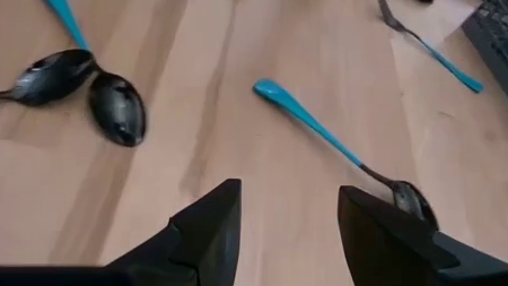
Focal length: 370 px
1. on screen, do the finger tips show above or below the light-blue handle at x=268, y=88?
Below
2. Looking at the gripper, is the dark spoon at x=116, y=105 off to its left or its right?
Left
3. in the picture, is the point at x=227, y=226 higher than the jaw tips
No
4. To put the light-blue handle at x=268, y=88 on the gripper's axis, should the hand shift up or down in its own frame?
Down
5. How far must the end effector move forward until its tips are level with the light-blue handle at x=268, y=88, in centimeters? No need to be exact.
Approximately 20 centimeters
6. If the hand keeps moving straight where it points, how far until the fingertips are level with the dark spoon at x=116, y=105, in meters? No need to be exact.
Approximately 0.13 meters
